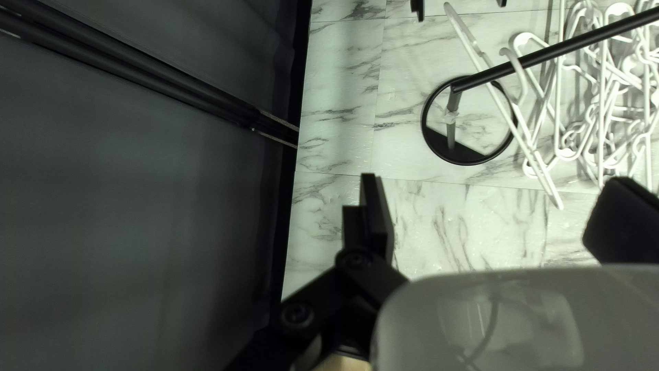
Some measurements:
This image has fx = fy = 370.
### Relative to the spot at (636, 270), how far back does the spot at (404, 271) sit?
0.609m farther.

### How far off is the spot at (237, 72) from whoever took this picture?
Roughly 0.739m.

### Does the spot at (434, 251) sit beyond the 1.6m mark from the camera? Reply YES or NO.
NO

### What is the distance between the spot at (199, 164) and the spot at (404, 271), measured point to point?
0.417m

### how far away is the spot at (99, 170) from the camera in this shot
0.492m or so.

